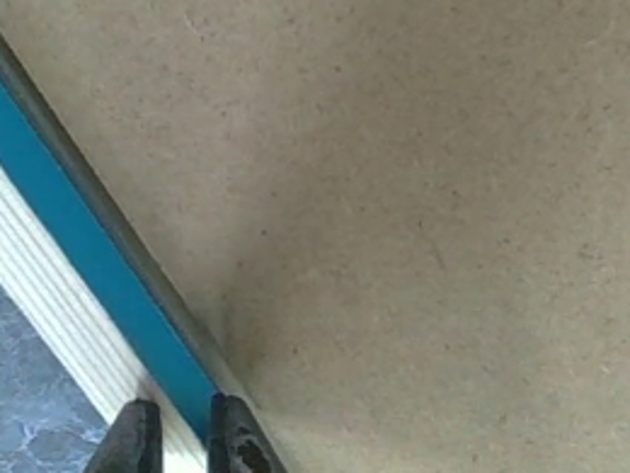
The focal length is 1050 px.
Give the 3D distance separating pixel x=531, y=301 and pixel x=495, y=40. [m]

0.035

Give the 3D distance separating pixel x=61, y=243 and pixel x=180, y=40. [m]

0.036

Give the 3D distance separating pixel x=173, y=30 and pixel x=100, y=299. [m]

0.043

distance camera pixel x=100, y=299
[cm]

14.7

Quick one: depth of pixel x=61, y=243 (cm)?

14.3

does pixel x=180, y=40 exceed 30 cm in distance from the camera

No.

